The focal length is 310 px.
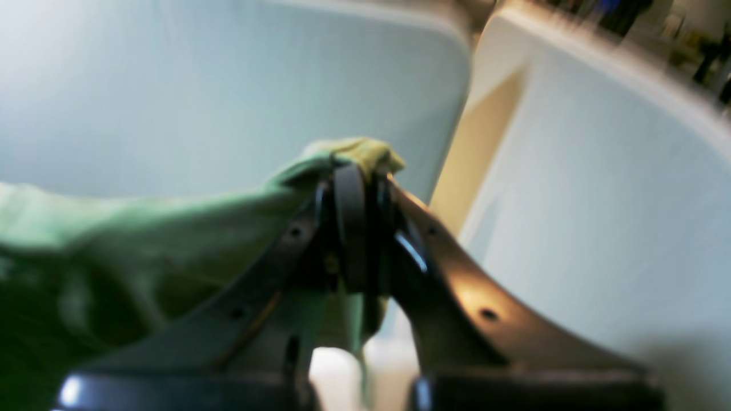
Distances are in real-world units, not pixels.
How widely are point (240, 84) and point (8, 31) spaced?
261 millimetres

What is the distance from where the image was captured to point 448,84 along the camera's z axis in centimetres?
35.6

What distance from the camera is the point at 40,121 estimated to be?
0.389 meters

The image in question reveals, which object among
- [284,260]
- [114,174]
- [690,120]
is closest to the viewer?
[284,260]

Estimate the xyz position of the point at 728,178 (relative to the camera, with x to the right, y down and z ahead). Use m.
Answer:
(0.245, -0.018, 0.207)

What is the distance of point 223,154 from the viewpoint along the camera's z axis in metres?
0.403

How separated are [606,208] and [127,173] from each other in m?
0.561

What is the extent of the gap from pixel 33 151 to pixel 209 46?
297 mm

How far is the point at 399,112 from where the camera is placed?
0.372 meters

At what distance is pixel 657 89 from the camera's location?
0.814 feet

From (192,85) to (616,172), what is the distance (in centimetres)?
44.7

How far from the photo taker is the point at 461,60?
34.3cm

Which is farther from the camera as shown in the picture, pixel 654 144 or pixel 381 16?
pixel 381 16

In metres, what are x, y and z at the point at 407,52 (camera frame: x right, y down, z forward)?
(0.045, -0.167, 0.340)

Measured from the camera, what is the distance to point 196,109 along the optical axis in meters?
0.377

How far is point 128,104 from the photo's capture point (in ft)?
1.235

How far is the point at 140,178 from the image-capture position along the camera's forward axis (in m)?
0.425

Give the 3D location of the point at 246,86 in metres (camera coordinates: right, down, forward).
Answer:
(-0.138, -0.139, 0.362)

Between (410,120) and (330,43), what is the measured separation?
0.402 ft

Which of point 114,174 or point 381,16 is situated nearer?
point 381,16

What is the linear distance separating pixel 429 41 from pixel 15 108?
0.509 m

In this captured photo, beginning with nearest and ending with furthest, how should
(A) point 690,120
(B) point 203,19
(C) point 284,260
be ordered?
(C) point 284,260 < (A) point 690,120 < (B) point 203,19

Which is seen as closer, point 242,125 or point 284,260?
point 284,260
